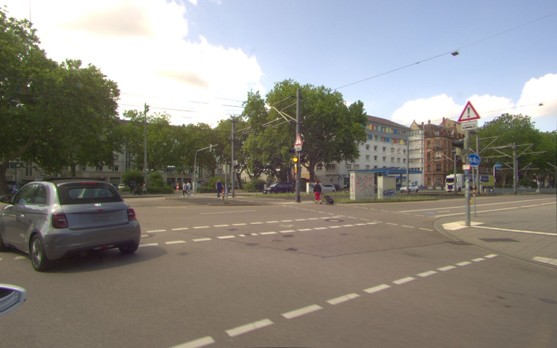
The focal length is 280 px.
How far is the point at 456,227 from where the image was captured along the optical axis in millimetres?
10498

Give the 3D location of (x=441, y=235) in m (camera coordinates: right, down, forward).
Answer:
(5.17, 1.73, 9.08)

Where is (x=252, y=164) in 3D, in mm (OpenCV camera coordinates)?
(-5902, -3223, 64301)

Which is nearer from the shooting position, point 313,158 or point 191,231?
point 191,231

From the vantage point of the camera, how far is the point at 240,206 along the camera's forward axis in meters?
16.8

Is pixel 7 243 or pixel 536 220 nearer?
pixel 7 243

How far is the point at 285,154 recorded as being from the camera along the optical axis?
49.0 metres

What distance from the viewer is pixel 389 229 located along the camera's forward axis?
990 centimetres

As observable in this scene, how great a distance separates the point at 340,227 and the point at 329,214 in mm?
3678

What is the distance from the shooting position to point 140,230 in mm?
5586

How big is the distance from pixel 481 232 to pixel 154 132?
6628 centimetres

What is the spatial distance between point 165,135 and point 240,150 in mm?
18039

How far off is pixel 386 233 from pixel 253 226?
14.3 ft

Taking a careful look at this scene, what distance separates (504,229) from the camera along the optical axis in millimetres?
9943

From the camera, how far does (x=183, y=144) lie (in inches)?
2911

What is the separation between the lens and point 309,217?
12648mm

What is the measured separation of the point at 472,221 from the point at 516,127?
282 feet

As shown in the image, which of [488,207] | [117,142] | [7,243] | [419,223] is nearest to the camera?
[7,243]

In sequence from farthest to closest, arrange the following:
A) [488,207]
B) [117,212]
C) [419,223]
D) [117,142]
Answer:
[117,142], [488,207], [419,223], [117,212]

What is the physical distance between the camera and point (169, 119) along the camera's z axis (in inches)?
2762

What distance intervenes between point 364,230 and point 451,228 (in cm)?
355

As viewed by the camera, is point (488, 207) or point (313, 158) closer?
point (488, 207)

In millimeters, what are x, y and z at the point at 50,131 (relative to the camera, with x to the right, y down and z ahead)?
(-30156, -6042, 37559)
